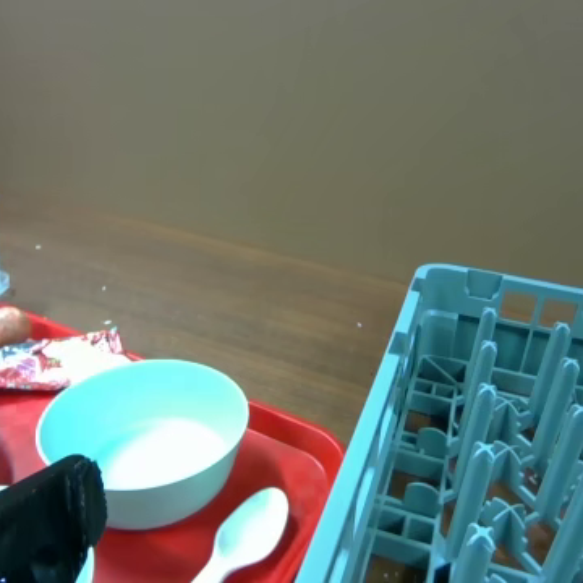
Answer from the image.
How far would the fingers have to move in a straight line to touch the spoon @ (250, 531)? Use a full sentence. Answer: The gap from the gripper tips to the spoon @ (250, 531) is around 9.0 inches.
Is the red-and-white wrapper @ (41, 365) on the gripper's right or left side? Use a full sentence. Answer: From the hand's current position, the red-and-white wrapper @ (41, 365) is to the left.
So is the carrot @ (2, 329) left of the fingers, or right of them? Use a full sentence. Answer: Aligning the TCP with the carrot @ (2, 329) requires a shift to the left.
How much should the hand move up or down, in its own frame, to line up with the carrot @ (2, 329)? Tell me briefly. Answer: It's 5.2 inches down in the gripper's frame.
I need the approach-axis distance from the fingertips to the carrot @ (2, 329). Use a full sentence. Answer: Along where the gripper points, the separation between its tips and the carrot @ (2, 329) is 11.5 inches.
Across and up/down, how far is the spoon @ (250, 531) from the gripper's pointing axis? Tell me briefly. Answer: Move 2.2 inches left and 6.8 inches down.
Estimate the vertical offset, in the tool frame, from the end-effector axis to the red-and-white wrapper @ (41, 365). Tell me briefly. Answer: The gripper should go 5.9 inches down.
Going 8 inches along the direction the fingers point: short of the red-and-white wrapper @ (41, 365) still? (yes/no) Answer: Yes
